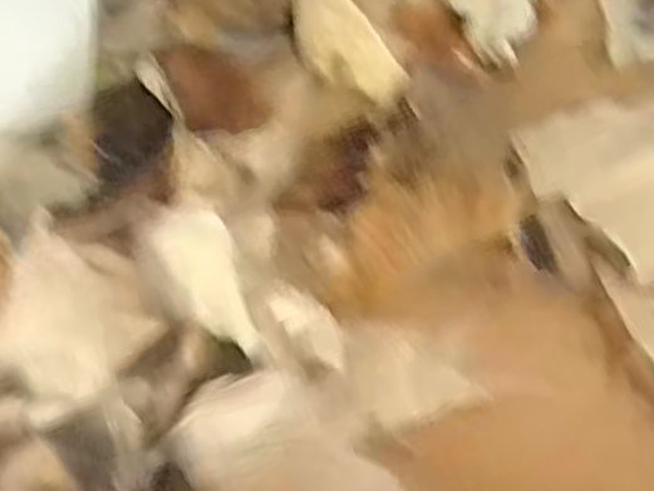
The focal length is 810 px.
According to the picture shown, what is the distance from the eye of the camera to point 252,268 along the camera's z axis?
50.6 cm

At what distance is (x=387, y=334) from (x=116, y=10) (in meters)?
0.33

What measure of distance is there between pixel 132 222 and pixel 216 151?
0.07 m

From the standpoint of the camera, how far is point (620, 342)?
49.2 cm

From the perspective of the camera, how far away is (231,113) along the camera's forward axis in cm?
55.6

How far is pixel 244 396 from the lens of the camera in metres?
0.42

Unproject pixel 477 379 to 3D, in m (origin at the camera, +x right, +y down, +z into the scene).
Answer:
(0.088, 0.078, 0.488)

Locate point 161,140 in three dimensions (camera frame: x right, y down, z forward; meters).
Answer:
(-0.113, -0.072, 0.545)

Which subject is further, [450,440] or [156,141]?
[156,141]

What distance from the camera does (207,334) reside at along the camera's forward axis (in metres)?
0.48

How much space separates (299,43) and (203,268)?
0.684ft

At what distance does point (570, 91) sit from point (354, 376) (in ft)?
0.93

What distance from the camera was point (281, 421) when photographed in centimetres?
40.4

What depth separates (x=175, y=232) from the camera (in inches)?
19.17

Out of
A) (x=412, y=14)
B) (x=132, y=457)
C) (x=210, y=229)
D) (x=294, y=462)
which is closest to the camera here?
(x=294, y=462)

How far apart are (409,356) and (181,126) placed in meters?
0.22

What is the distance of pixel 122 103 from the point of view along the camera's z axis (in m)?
0.56

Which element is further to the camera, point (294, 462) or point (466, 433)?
point (466, 433)

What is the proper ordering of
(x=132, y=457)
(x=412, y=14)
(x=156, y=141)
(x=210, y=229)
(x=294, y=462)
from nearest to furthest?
(x=294, y=462)
(x=132, y=457)
(x=210, y=229)
(x=156, y=141)
(x=412, y=14)

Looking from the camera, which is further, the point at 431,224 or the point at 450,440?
the point at 431,224

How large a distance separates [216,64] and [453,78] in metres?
0.17

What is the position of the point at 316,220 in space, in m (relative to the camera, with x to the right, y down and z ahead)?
(-0.007, -0.017, 0.535)

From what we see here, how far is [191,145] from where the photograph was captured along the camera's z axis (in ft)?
1.78
